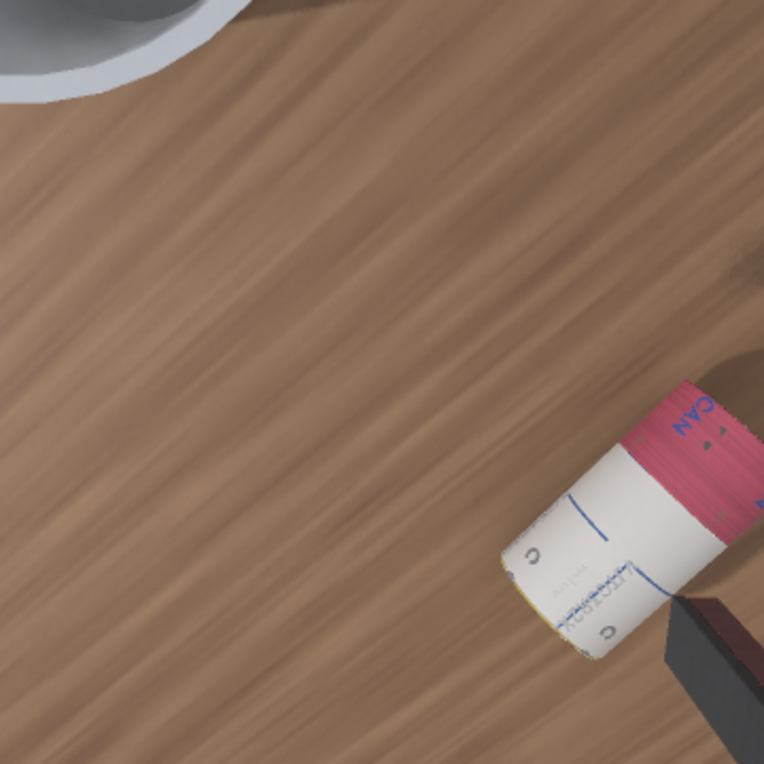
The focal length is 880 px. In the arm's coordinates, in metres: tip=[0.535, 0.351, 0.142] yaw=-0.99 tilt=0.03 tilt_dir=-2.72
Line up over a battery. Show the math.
Battery: pixel (646, 521)
Where the gripper would land: (287, 382)
Offset right in the image ~ 0.078 m
Offset up in the image ~ -0.022 m
Image right, in the arm's axes = (cos(yaw), sin(yaw)) = (cos(-0.99), sin(-0.99)) = (0.549, -0.836)
Image up, in the arm's axes = (-sin(yaw), cos(yaw)) = (0.836, 0.549)
Move = offset right * image right + offset up * image up = 0.078 * (0.549, -0.836) + (-0.022) * (0.836, 0.549) = (0.024, -0.077) m
Target = tip + move = (0.535, 0.351) + (0.024, -0.077) = (0.559, 0.274) m
Distance to move = sqrt(0.024**2 + (-0.077)**2) = 0.081 m
Lined up before moving (within 0.02 m)? 0.081 >= 0.02, so no
